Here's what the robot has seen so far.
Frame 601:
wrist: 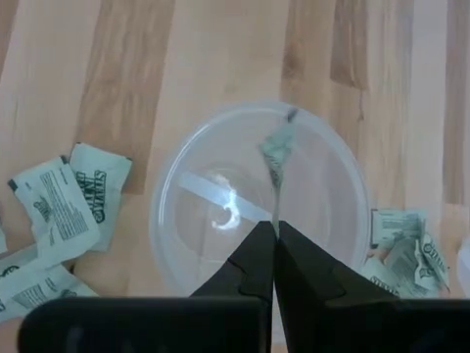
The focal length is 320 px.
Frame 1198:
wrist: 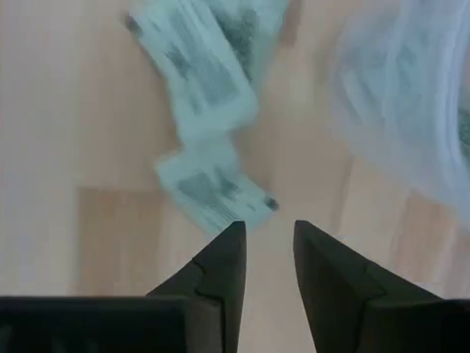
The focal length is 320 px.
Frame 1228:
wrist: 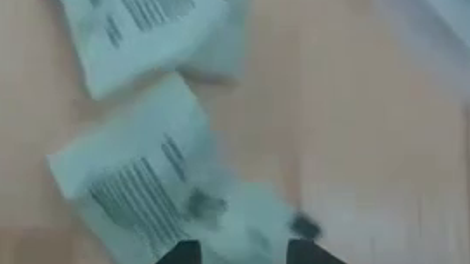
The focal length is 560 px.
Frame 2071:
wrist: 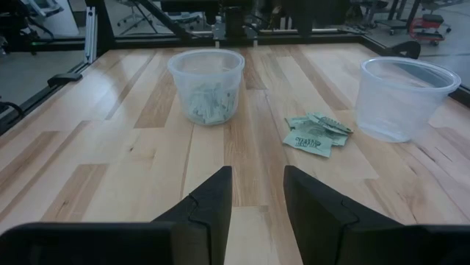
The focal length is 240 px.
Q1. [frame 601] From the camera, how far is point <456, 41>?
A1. It's 31.8 cm away.

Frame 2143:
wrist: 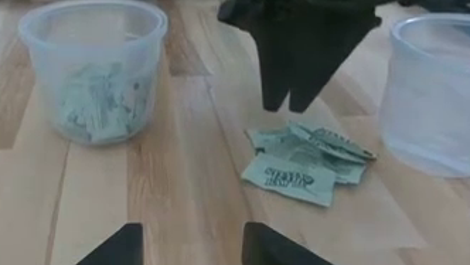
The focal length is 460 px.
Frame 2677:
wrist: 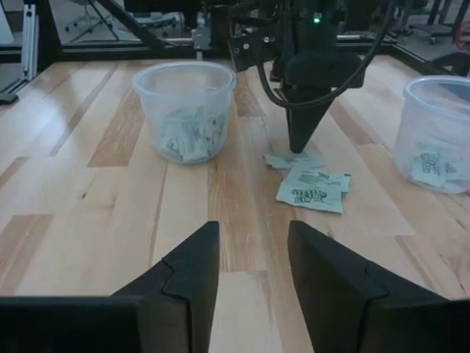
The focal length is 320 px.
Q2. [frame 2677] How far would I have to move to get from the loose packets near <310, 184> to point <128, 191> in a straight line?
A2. I get 18.4 cm.

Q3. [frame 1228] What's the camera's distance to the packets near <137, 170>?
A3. About 12.3 cm.

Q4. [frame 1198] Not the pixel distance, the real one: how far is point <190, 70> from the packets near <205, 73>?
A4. That's roughly 0.6 cm.

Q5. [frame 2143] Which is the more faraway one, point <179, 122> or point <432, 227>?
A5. My answer is point <179, 122>.

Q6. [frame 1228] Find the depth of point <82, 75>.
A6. Close to 13.6 cm.

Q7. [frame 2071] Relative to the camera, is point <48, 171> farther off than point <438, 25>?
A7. No.

